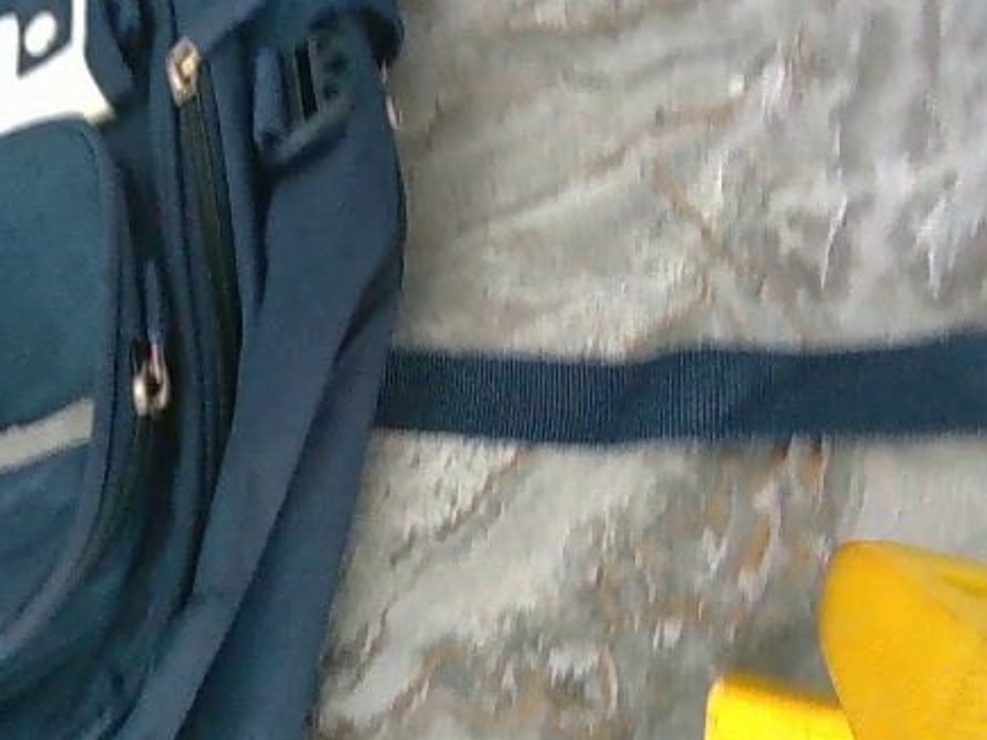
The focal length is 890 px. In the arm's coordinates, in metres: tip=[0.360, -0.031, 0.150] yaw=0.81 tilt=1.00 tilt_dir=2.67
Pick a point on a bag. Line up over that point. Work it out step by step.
Bag: at (28, 198)
Where the gripper would land: (628, 663)
Offset right in the picture ≈ -0.134 m
Offset up in the picture ≈ 0.122 m
Picture right, in the arm's axes = (cos(yaw), sin(yaw)) = (cos(0.81), sin(0.81)) = (0.689, 0.724)
Picture up, in the arm's axes = (-sin(yaw), cos(yaw)) = (-0.724, 0.689)
Move = offset right × picture right + offset up × picture up = -0.134 × (0.689, 0.724) + 0.122 × (-0.724, 0.689) = (-0.181, -0.013) m
New position = tip + move = (0.360, -0.031) + (-0.181, -0.013) = (0.179, -0.044) m
Length of the move = √((-0.181)² + (-0.013)²) = 0.181 m
Lined up to begin with (within 0.02 m)? 0.181 ≥ 0.02, so no
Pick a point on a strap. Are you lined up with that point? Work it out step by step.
Strap: at (967, 382)
Where the gripper would land: (628, 663)
Offset right in the picture ≈ 0.082 m
Offset up in the picture ≈ 0.052 m
Picture right, in the arm's axes = (cos(yaw), sin(yaw)) = (cos(0.81), sin(0.81)) = (0.689, 0.724)
Picture up, in the arm's axes = (-sin(yaw), cos(yaw)) = (-0.724, 0.689)
Move = offset right × picture right + offset up × picture up = 0.082 × (0.689, 0.724) + 0.052 × (-0.724, 0.689) = (0.019, 0.095) m
New position = tip + move = (0.360, -0.031) + (0.019, 0.095) = (0.379, 0.064) m
Length of the move = √(0.019² + 0.095²) = 0.097 m
Lined up (within 0.02 m)? 0.097 ≥ 0.02, so no
